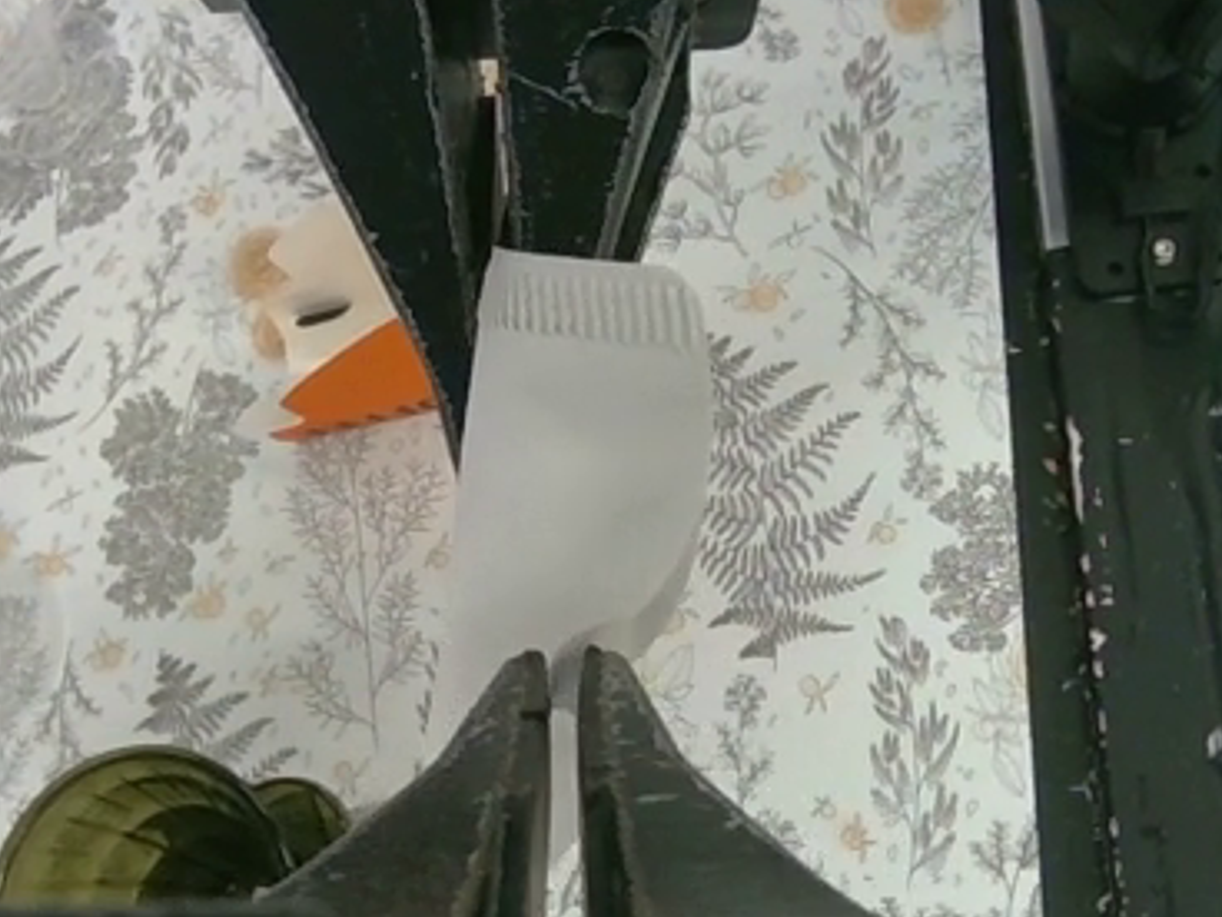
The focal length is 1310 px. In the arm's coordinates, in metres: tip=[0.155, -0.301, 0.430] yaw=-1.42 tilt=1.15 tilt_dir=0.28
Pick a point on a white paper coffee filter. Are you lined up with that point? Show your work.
White paper coffee filter: at (579, 480)
Spot straight below the gripper: (859, 820)
Gap right in the picture ~ 0.004 m
Gap up in the picture ~ 0.024 m
Picture right, in the arm's axes = (cos(yaw), sin(yaw)) = (cos(-1.42), sin(-1.42)) = (0.150, -0.989)
Picture up, in the arm's axes = (-sin(yaw), cos(yaw)) = (0.989, 0.150)
Move = gap right * picture right + gap up * picture up = 0.004 * (0.150, -0.989) + 0.024 * (0.989, 0.150) = (0.024, 0.000) m
Goal = tip + move = (0.155, -0.301) + (0.024, 0.000) = (0.179, -0.301) m
Distance to move = sqrt(0.024**2 + 0.000**2) = 0.024 m
Lined up (within 0.02 m)? 0.024 >= 0.02, so no
